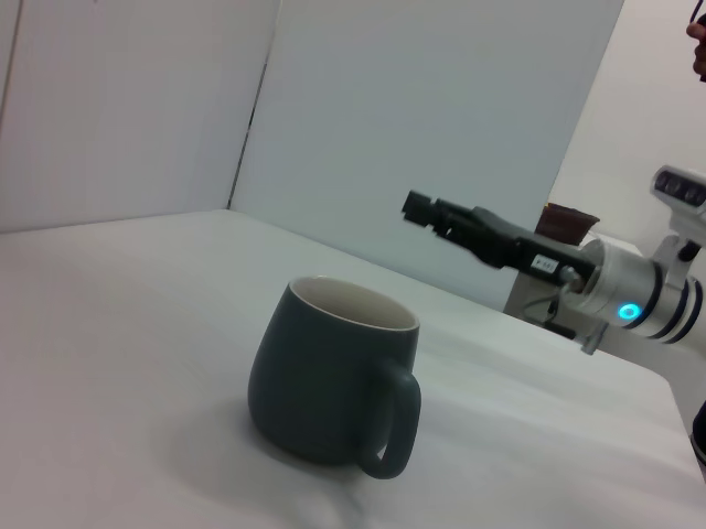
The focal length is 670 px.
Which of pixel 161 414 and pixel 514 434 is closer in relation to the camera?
pixel 161 414

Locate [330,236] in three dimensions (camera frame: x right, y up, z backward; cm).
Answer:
(-2.0, 4.1, -88.4)

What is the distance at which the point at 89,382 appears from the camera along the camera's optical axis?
0.39m

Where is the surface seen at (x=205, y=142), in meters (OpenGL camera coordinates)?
(-0.167, 0.149, -0.804)

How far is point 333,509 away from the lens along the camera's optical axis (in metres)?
0.34

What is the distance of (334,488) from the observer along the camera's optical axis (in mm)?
360

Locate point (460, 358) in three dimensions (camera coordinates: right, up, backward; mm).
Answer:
(106, -85, -622)

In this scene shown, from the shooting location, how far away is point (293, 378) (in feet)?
1.21

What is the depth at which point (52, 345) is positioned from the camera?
421 millimetres

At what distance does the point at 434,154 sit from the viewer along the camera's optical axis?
818 millimetres

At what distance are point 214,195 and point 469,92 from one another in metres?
0.34

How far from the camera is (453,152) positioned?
80.9 centimetres

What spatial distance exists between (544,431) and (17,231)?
473 millimetres

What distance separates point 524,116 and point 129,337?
52.1 cm

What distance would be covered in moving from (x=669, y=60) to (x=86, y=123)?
77.66 inches

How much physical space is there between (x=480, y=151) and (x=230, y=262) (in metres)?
0.33

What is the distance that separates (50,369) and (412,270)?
529 millimetres

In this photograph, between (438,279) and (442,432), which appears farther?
(438,279)

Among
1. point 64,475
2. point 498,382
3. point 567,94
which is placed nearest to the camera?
point 64,475

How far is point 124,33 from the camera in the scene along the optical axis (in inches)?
24.05

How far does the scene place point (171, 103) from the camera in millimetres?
713

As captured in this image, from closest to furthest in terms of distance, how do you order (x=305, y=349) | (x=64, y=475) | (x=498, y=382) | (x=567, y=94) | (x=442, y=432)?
1. (x=64, y=475)
2. (x=305, y=349)
3. (x=442, y=432)
4. (x=498, y=382)
5. (x=567, y=94)

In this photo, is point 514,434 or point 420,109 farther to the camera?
point 420,109
